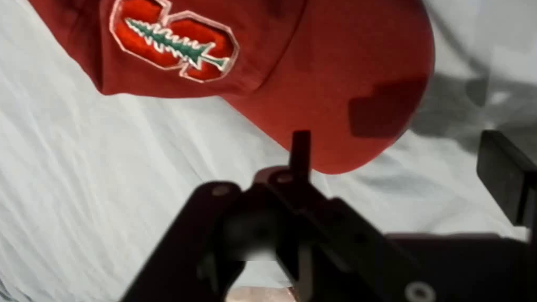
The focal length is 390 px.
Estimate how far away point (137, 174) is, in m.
0.373
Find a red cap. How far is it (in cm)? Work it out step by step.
Position in the image: (345, 27)
Endpoints: (63, 48), (433, 48)
Span in the image = 433 - 63 = 370 px
Physical span ≈ 18.6 cm
Depth = focal length · physical span / span in the image = 390 · 18.6 / 370 = 19.6 cm
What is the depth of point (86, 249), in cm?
52.2
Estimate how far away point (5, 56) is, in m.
0.406
